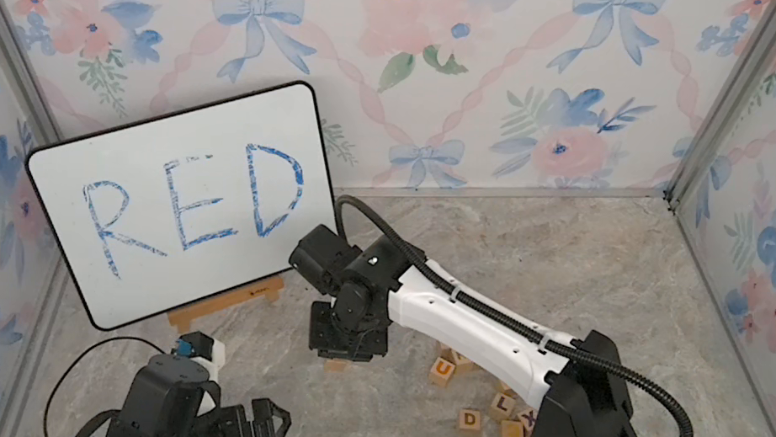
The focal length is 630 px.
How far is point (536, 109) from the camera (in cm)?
113.1
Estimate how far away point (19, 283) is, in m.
1.083
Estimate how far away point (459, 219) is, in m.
1.200
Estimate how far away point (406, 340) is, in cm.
103.4
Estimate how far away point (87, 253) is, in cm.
91.1
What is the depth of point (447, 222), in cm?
119.2
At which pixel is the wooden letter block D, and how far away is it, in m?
(469, 418), 0.915 m
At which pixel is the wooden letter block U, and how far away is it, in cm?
(441, 372), 96.4 cm
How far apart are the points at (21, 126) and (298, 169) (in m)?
0.501
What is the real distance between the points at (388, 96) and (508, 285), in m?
0.394
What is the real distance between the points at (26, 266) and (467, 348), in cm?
83.6
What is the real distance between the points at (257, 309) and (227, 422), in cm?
42.5
